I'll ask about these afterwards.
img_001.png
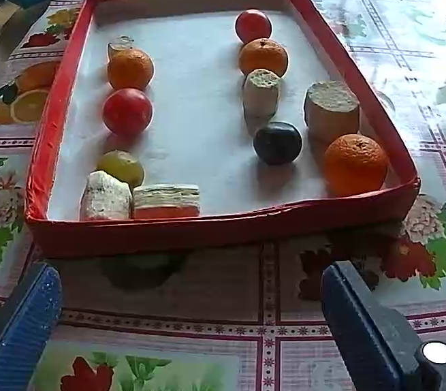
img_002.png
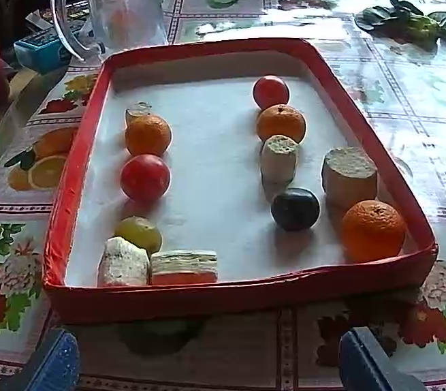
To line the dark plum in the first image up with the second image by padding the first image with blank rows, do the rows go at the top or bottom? top
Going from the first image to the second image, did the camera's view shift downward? no
